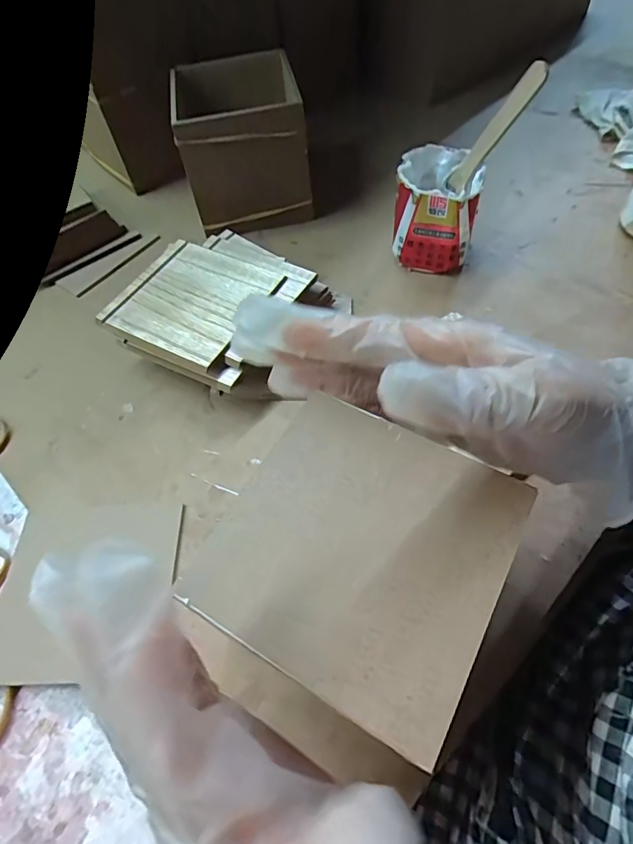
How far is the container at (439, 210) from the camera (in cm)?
40.4
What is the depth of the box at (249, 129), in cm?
44.8
